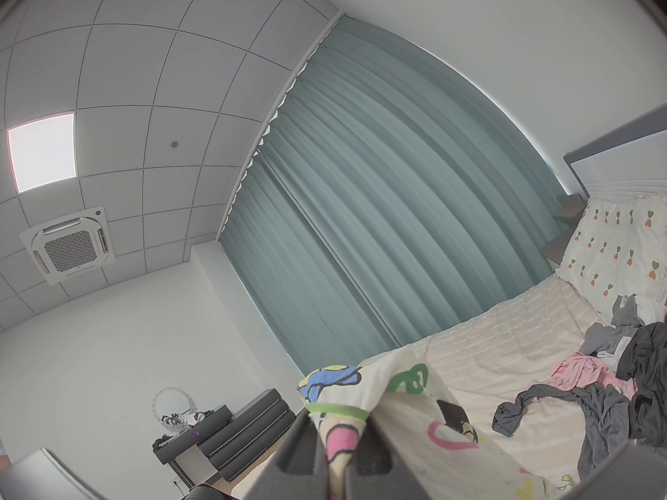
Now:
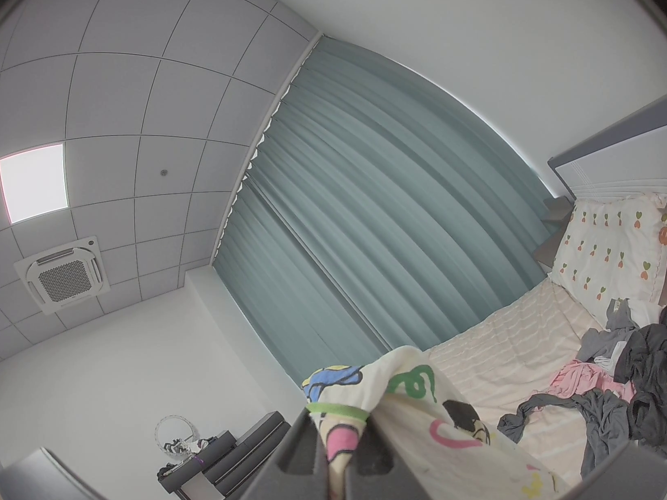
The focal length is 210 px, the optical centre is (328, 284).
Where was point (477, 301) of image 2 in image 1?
[482, 291]
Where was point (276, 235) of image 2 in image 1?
[285, 212]
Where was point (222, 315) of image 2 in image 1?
[226, 291]
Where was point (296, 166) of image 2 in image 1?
[308, 143]
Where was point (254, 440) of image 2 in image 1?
[250, 416]
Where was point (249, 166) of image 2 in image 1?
[261, 141]
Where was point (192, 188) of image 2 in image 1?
[202, 161]
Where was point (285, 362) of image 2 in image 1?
[285, 341]
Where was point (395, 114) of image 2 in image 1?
[412, 97]
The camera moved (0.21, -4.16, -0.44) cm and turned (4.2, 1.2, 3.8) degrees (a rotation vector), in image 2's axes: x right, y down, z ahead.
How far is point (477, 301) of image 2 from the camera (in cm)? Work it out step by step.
Match in image 1: (482, 291)
Lens distortion: too large to triangulate
Depth by eye ~ 130.9 cm
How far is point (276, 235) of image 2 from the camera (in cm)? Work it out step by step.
Match in image 1: (285, 212)
Lens distortion: small
With the camera's turn undone = (285, 212) rotated by (-4.2, -1.2, -3.8) degrees = (277, 232)
Parallax in y = 232 - 235 = -3 px, too small to triangulate
Depth by eye ~ 217.8 cm
